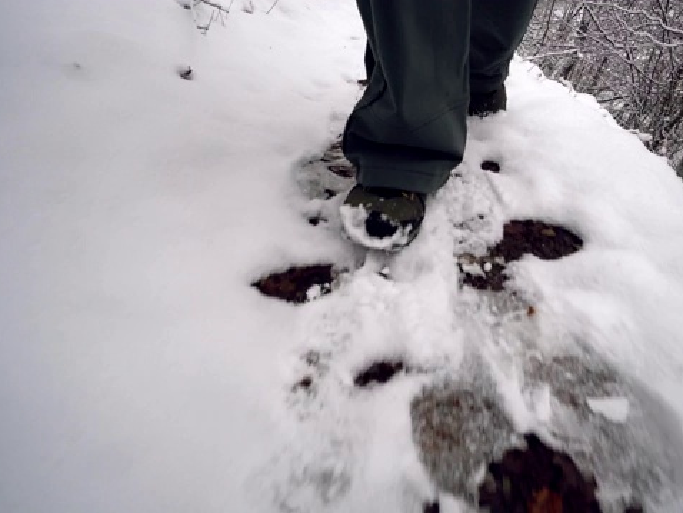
How wide do my fingers need to spread to hold the hiking boot near (382, 216) (metres)?
Answer: 0.115m
Range to the hiking boot near (382, 216) (metres)?
Answer: 0.628m
